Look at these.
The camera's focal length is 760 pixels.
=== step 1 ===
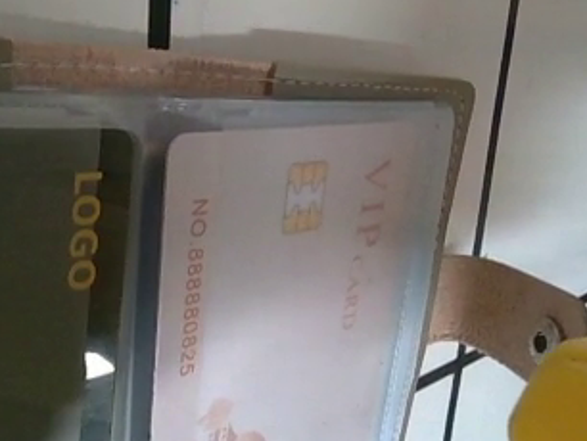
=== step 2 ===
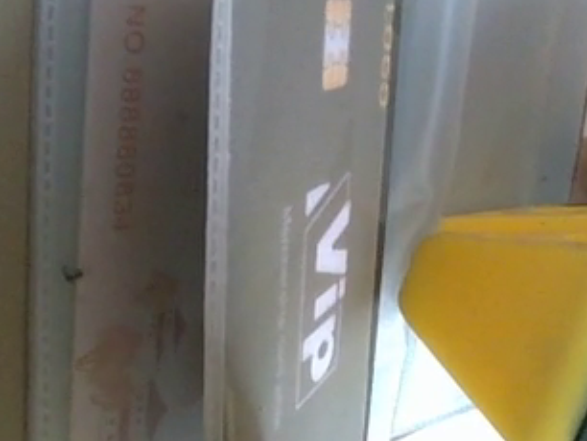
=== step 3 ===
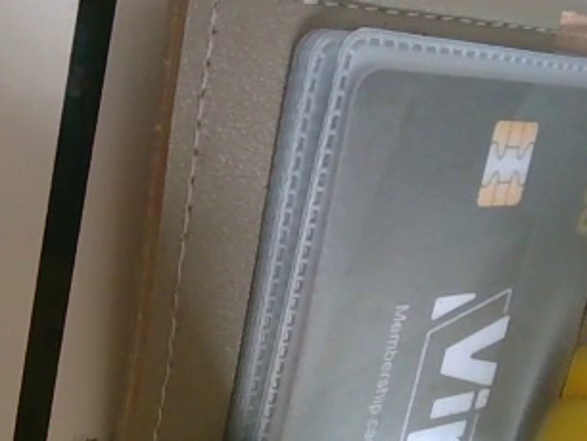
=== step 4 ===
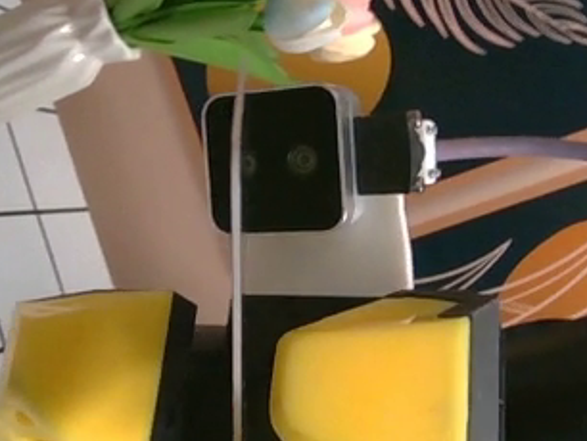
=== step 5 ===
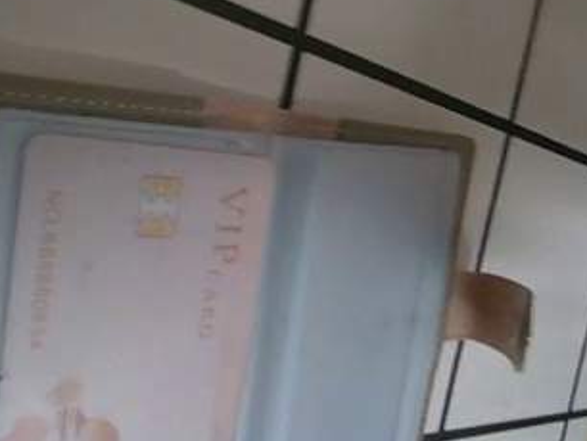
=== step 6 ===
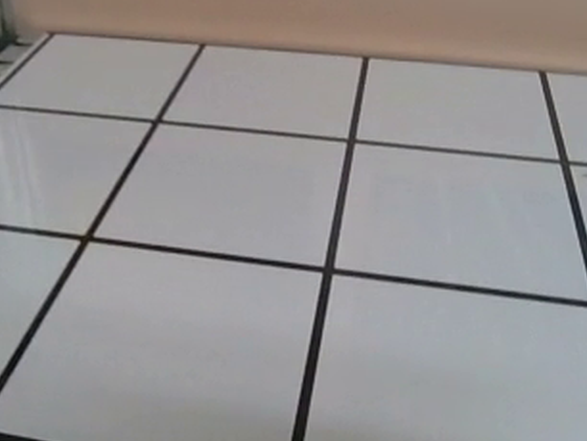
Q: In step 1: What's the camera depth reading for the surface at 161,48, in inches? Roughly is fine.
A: Looking through the camera, the surface at 161,48 is about 4 inches away.
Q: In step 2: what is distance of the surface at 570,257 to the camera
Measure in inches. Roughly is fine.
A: The surface at 570,257 sits 4 inches from the camera.
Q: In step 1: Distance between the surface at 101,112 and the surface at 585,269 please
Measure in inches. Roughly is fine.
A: The distance separating the surface at 101,112 and the surface at 585,269 is roughly 8 inches.
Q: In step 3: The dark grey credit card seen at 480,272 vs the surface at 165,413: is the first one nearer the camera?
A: No
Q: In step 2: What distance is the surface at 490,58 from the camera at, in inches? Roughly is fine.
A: The range from the camera to the surface at 490,58 is 6 inches.
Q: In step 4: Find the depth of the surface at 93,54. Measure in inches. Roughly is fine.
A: Along the camera's viewing axis, the surface at 93,54 is 17 inches out.
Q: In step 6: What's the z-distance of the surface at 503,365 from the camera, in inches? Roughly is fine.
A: Measured from the camera, the surface at 503,365 is 10 inches away.
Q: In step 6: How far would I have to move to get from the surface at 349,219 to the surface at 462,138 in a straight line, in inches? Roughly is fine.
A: The actual distance between the surface at 349,219 and the surface at 462,138 is close to 4 inches.
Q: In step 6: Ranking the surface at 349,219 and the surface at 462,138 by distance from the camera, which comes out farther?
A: In terms of distance to the camera, between the surface at 349,219 and the surface at 462,138 the larger belongs to the surface at 462,138.
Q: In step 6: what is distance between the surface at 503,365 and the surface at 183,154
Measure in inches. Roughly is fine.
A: The distance from the surface at 503,365 to the surface at 183,154 is 7 inches.
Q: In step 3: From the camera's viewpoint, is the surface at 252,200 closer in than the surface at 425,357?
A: Yes
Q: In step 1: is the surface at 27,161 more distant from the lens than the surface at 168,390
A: No
